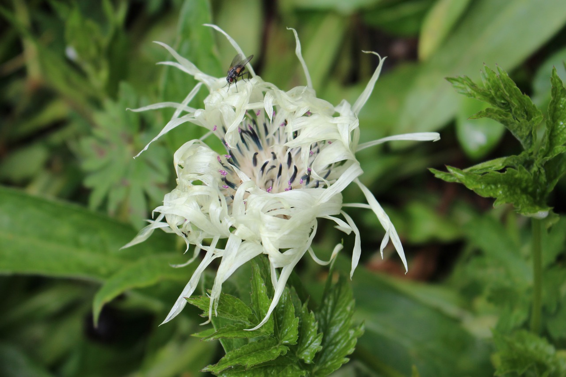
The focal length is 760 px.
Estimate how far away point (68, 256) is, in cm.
19.7
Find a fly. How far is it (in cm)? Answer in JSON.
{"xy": [237, 70], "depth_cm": 15.6}
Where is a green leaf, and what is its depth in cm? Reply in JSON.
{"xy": [507, 188], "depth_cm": 14.2}
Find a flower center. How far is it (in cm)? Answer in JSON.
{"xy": [267, 156], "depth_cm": 16.0}
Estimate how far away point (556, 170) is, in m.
0.146
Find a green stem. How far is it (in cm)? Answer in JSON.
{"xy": [537, 276], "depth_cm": 16.2}
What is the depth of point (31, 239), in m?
0.198
